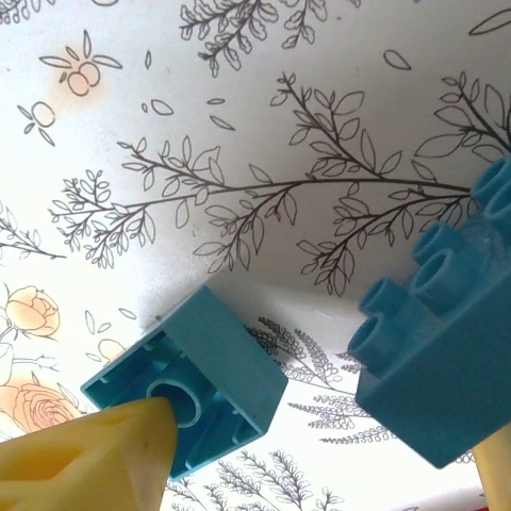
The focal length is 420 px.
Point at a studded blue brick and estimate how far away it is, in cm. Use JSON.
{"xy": [199, 361], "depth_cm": 8.7}
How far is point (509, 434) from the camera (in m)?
0.076
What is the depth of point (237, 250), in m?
0.098
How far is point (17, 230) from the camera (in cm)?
11.0
